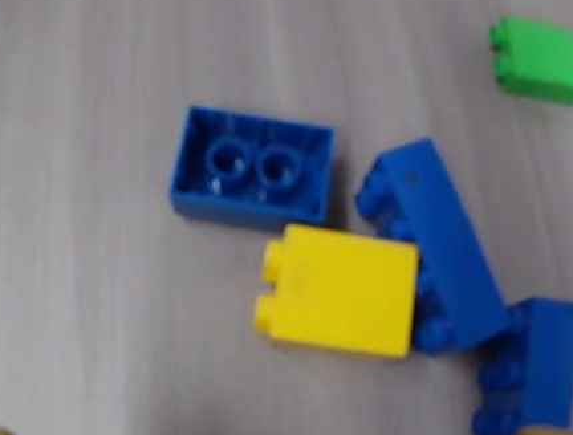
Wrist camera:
### If you measured straight from the blue brick located at (435, 248) to the yellow brick located at (338, 291) with a ruler, what would you get? (Unit: centimetres)
3.1

### If you measured straight from the surface at (467, 305) to the surface at (139, 8) with a ruler, what would you get? (Unit: centimetres)
16.7

### If you measured straight from the surface at (186, 57) to the surface at (472, 365) with a ruler, what would you get? (Unit: centimetres)
15.4

### If you measured straight from the surface at (70, 137) to the surface at (142, 382) with a ruler, what would you get? (Unit: centimetres)
9.1

### Can you see whether the surface at (70, 137) or the yellow brick located at (338, 291) is farther from the camera?
surface at (70, 137)

### Tell me how far into the scene the blue brick located at (435, 248) sits, measured from the camera. (Unit: centimetres)
15.7

### Taking the surface at (467, 305) as the reference, how far behind it is the surface at (186, 57) in depth? (Unit: centimetres)
5.2

### Compare the surface at (139, 8) with the surface at (472, 365): which one is closer to the camera?
surface at (472, 365)

